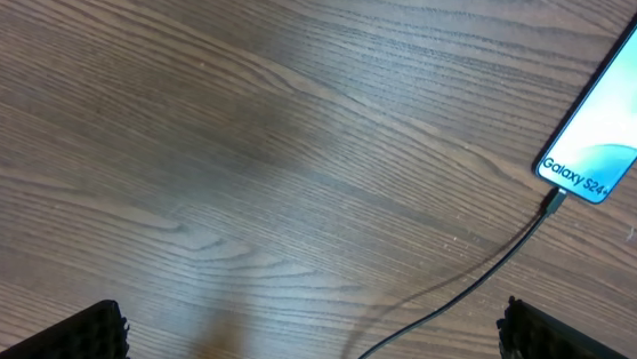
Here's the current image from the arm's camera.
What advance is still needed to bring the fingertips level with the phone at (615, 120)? 234 mm
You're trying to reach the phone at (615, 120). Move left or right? right
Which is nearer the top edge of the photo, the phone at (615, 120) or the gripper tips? the phone at (615, 120)
